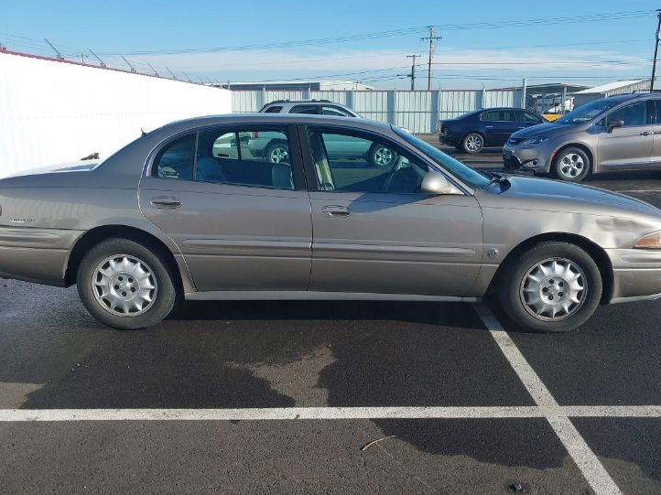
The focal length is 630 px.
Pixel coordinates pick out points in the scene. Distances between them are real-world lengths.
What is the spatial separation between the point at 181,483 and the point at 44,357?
1863 millimetres

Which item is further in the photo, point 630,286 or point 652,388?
point 630,286

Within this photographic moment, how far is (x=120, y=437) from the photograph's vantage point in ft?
10.5

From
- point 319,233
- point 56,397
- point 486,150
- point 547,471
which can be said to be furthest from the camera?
point 486,150

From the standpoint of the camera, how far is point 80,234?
14.5 ft

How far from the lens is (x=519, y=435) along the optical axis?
323cm

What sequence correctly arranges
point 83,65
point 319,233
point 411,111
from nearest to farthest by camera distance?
point 319,233 → point 83,65 → point 411,111

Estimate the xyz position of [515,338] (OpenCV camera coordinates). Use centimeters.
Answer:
(133, 66, 450)

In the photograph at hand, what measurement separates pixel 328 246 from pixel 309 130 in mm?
868

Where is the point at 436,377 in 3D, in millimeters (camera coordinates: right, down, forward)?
(655, 805, 3888)

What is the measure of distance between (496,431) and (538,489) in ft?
1.61

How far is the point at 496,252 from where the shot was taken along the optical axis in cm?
436

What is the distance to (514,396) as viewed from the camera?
12.0ft

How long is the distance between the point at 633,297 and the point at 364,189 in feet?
6.85

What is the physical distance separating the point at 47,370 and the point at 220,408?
4.22ft

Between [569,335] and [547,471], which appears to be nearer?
[547,471]

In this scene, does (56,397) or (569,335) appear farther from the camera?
(569,335)

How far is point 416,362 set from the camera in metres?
4.10

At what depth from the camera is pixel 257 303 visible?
17.4 feet

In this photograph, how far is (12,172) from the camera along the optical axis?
36.1ft

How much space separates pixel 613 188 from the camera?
11663mm

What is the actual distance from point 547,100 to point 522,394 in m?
57.4

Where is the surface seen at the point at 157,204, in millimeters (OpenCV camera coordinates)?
(-1212, -301, 4365)
